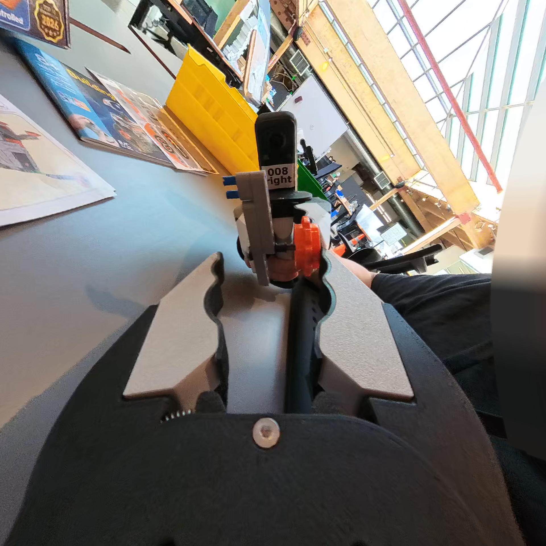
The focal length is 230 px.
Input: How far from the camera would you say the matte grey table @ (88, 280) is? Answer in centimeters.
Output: It's roughly 14.5 cm from the lens.
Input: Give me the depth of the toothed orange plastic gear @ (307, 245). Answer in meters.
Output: About 0.141 m from the camera.
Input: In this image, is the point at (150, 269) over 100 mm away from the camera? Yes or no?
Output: Yes
